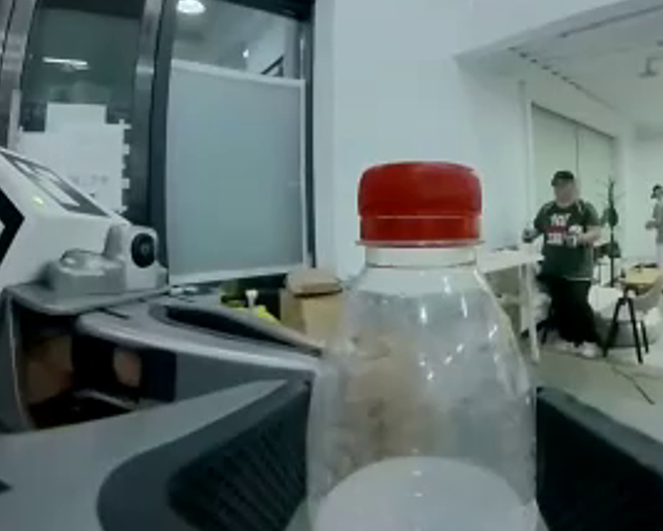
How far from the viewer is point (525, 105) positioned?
318.9 centimetres

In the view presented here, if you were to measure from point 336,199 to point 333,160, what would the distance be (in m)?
0.238

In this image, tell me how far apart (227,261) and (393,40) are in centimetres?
184.2

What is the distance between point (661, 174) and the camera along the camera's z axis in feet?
14.934

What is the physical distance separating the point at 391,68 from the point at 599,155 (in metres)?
4.168

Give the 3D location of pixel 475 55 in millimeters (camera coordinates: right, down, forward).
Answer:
(1121, -1701, 2597)

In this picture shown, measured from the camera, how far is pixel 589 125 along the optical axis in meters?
4.175

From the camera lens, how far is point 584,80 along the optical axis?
3386mm

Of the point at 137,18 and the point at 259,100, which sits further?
the point at 259,100

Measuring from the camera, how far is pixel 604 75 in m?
3.125

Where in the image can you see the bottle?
[420, 502]

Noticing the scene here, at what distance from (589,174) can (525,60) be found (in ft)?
7.462

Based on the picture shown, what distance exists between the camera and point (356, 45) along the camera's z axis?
2164 mm

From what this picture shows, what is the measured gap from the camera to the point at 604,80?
3.238 meters

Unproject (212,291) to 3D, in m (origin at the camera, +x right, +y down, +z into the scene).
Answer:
(-0.714, 0.162, 2.309)

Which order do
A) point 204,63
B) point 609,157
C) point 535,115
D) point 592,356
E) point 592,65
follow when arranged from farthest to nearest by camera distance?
point 609,157 > point 535,115 > point 592,65 > point 592,356 > point 204,63

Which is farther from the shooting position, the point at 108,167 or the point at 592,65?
the point at 592,65

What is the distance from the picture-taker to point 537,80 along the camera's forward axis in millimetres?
3277
